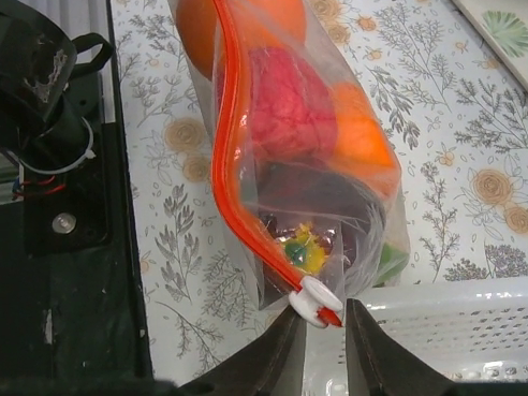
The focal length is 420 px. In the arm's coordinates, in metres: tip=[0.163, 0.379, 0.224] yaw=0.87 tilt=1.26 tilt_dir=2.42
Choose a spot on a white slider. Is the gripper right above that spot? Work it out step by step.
White slider: pixel (314, 297)
Spot straight below the gripper: (324, 309)
Gap right in the picture ≈ -0.004 m
Gap up in the picture ≈ 0.000 m
Picture right, in the arm's axes = (cos(yaw), sin(yaw)) = (cos(0.87), sin(0.87)) = (0.645, 0.764)
Picture up, in the arm's axes = (-sin(yaw), cos(yaw)) = (-0.764, 0.645)
Move = gap right × picture right + gap up × picture up = -0.004 × (0.645, 0.764) + 0.000 × (-0.764, 0.645) = (-0.003, -0.003) m
Goal = tip + move = (0.163, 0.379) + (-0.003, -0.003) = (0.160, 0.376) m
Length of the move = √((-0.003)² + (-0.003)²) = 0.004 m
Lined up (within 0.02 m)? 0.004 < 0.02, so yes
